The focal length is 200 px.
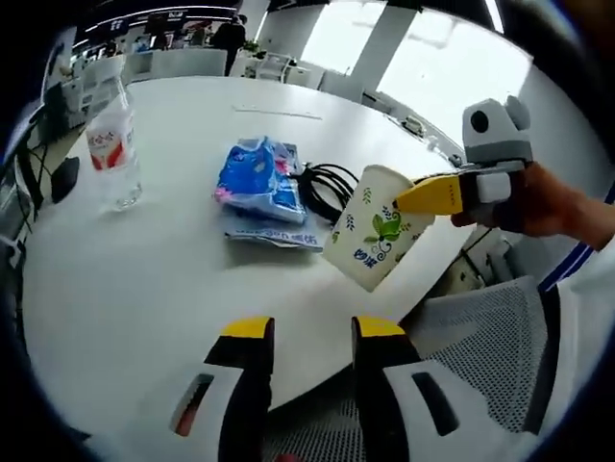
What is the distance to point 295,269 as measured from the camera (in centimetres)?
20.6

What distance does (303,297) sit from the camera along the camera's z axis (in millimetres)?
188

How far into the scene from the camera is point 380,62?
2.174 metres

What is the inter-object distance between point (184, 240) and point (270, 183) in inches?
4.47

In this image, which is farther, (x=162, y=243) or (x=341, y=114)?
(x=341, y=114)

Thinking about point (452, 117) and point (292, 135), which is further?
point (452, 117)

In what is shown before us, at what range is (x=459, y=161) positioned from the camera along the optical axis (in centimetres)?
130.0

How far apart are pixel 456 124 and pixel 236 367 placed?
2.828m

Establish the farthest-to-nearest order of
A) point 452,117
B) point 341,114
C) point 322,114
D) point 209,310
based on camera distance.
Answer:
point 452,117 → point 341,114 → point 322,114 → point 209,310

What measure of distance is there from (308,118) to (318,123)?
36 millimetres

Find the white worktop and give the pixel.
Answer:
(135, 279)

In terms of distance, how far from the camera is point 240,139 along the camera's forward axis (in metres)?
0.290

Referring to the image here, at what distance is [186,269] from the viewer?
0.160 meters

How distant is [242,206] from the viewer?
20.1cm

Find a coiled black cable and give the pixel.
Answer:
(326, 189)

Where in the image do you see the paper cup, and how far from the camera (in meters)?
(377, 228), 0.140 meters

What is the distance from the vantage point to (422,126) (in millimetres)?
1459

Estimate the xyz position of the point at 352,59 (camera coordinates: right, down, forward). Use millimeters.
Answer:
(677, -2987, 2590)

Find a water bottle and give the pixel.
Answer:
(113, 144)

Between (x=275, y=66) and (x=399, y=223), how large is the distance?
3.649 metres

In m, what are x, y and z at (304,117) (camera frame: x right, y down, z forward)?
(-0.029, -0.339, 0.553)
